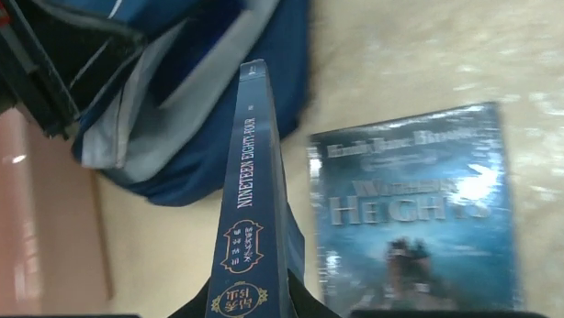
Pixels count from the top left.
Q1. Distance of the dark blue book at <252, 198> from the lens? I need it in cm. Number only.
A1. 11

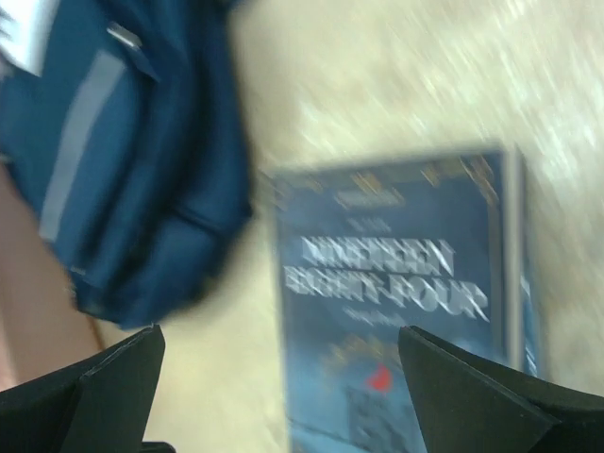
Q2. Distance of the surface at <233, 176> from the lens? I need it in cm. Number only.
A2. 30

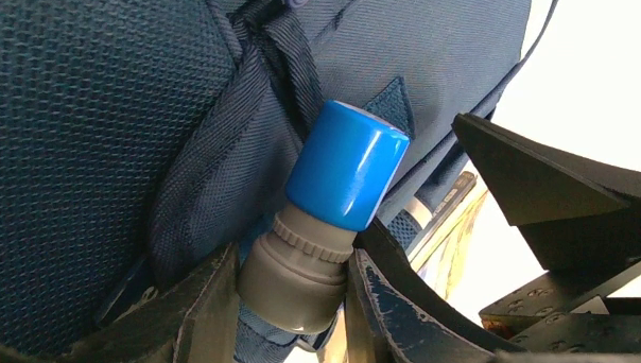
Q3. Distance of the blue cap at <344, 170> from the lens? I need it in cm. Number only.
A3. 13

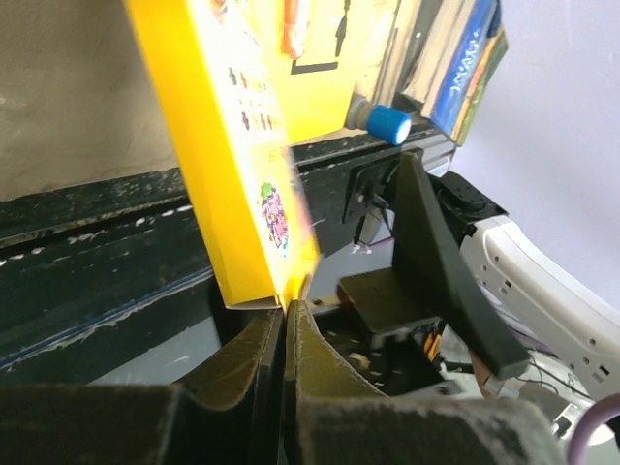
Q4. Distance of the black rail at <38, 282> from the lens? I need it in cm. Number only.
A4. 21

